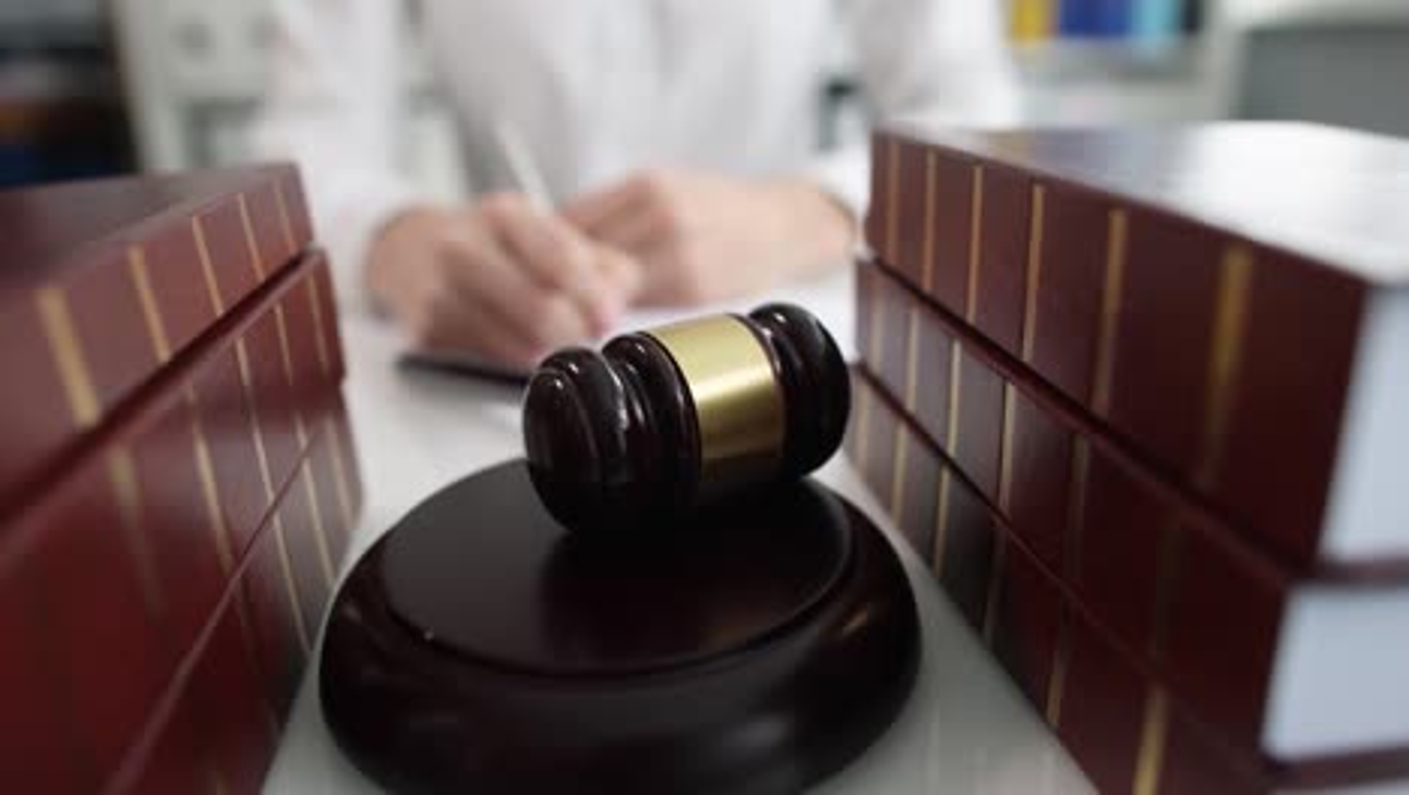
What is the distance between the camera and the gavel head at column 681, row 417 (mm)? The distance between the lens and the gavel head at column 681, row 417 is 322 millimeters.
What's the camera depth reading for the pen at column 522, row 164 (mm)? The z-distance from the camera to the pen at column 522, row 164 is 822 millimeters.
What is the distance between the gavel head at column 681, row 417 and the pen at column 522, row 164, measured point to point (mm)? From the gavel head at column 681, row 417 to the pen at column 522, row 164 it is 524 millimeters.
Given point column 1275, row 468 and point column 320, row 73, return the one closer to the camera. When point column 1275, row 468 and point column 320, row 73 are compared by distance to the camera, the closer is point column 1275, row 468.
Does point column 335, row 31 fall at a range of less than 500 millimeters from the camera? No
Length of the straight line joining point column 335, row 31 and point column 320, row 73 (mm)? The estimated distance from point column 320, row 73 to point column 335, row 31 is 23 millimeters.
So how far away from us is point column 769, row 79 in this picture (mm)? Point column 769, row 79 sits 847 millimeters from the camera.
